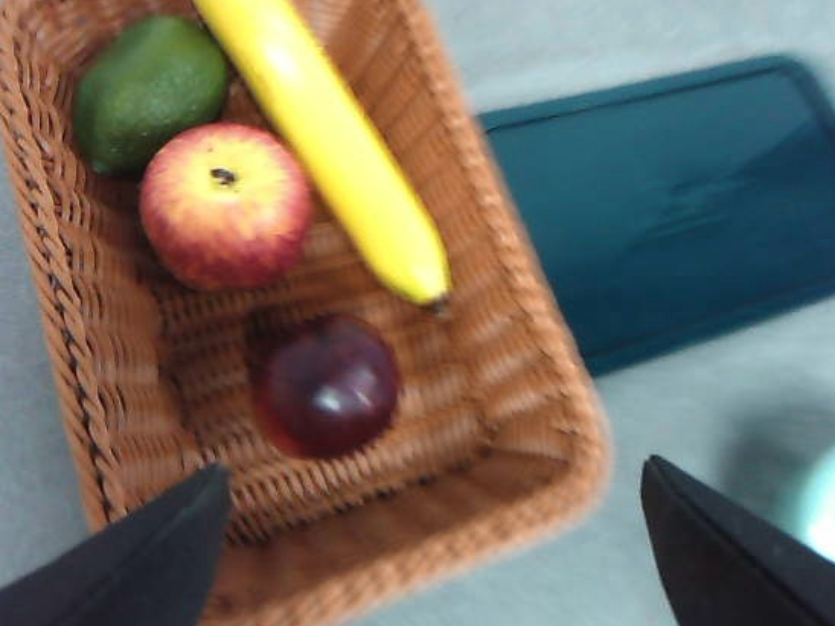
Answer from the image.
Should a person facing the camera turn left to look at the green avocado at (147, 87)?
1: no 2: yes
1
Which way would a fan aimed from the green avocado at (147, 87) at the yellow banana at (322, 116) push the air, left or right as seen by the camera?
1: left 2: right
2
